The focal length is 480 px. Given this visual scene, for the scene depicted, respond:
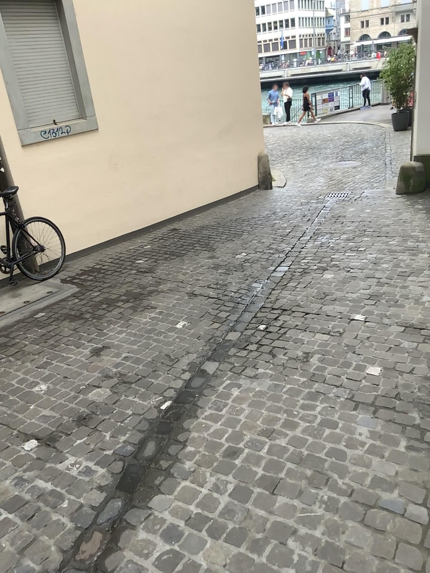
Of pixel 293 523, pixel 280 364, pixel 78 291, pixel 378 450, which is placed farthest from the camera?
pixel 78 291

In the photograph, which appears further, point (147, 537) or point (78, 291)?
point (78, 291)

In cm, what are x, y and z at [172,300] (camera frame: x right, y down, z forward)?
(-38, 18, 433)

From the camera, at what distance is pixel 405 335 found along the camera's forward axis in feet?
10.6

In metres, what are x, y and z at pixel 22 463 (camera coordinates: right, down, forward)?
(-0.96, 0.92, 2.40)

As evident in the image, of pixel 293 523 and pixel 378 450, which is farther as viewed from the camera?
pixel 378 450

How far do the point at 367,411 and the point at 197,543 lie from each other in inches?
44.9

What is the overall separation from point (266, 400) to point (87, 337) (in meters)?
1.65

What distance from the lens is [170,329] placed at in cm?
376

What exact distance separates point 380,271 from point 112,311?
2.49 m

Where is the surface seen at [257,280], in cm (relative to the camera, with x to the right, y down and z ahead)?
(42, 0, 461)

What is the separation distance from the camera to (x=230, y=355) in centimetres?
327

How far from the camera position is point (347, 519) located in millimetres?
1870

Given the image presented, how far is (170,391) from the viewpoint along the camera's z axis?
2906 mm

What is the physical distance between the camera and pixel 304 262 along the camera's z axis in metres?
4.90

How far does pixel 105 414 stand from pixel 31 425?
0.41 m

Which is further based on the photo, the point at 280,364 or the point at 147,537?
the point at 280,364

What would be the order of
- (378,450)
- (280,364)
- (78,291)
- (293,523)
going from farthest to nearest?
(78,291), (280,364), (378,450), (293,523)

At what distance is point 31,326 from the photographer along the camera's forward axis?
4000 mm

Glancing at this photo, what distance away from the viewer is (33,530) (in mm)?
1979

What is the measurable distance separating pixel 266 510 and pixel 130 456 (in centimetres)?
77

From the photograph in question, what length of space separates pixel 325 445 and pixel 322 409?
295mm

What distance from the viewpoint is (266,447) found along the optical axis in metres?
2.32
